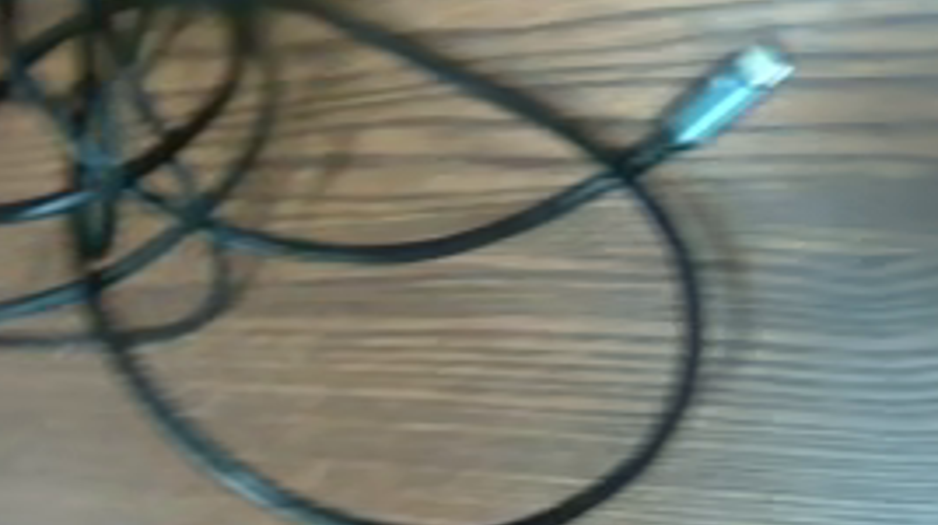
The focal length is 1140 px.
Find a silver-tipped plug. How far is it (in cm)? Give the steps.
Position in the image: (754, 68)
Opposite edges: (671, 140), (777, 49)
Apparent size = √((777 - 671)² + (140 - 49)²) = 140 px
Actual size ≈ 3.2 cm
Depth = focal length × actual size / apparent size = 1140 × 3.2 / 140 = 26.1 cm
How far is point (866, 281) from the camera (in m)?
0.257
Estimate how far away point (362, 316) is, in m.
0.317
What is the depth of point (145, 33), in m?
0.320
